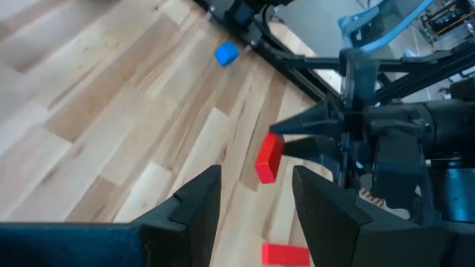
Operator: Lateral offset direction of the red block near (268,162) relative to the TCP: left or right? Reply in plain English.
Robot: To reach the red block near (268,162), the hand has to go right.
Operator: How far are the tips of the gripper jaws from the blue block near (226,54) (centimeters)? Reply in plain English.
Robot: Measured at the fingertips, my distance to the blue block near (226,54) is 39.8 cm.
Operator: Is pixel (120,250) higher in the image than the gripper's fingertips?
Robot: No.
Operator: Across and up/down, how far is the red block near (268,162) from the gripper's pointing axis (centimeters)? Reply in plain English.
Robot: Aligning the claw with the red block near (268,162) in the gripper's frame takes 1.7 cm right and 4.4 cm down.
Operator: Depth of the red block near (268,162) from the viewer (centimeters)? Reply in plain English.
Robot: The red block near (268,162) sits 22.4 cm from the camera.
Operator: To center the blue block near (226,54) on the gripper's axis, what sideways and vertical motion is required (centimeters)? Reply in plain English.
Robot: To line the gripper up with the blue block near (226,54) in its own frame, it should move 3.6 cm left and 4.5 cm up.
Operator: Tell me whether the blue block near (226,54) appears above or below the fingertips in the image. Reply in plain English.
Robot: In the image, the blue block near (226,54) is above the fingertips.
